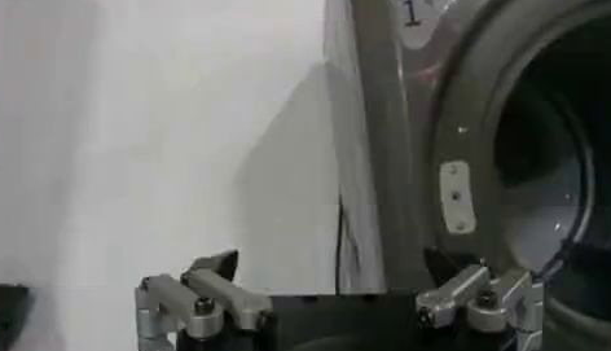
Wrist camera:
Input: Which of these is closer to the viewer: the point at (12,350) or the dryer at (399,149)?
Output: The dryer at (399,149)
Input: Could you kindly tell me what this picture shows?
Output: It shows a robot gripper in front of a grey front-loading machine that looks like a washer or dryer, beside a pale surface.
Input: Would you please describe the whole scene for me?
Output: A two-fingered robot gripper reaches in from the bottom edge of the view. On the right is a grey machine with a round opening, a dark interior and a label showing the number 1. The left side is mostly a plain, pale surface with a soft shadow on it.
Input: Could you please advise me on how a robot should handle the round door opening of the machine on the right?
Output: Approach the opening slowly and keep the gripper clear of the rim so that neither gets scratched.
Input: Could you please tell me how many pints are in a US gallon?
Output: There are 8 US pints in a US gallon.
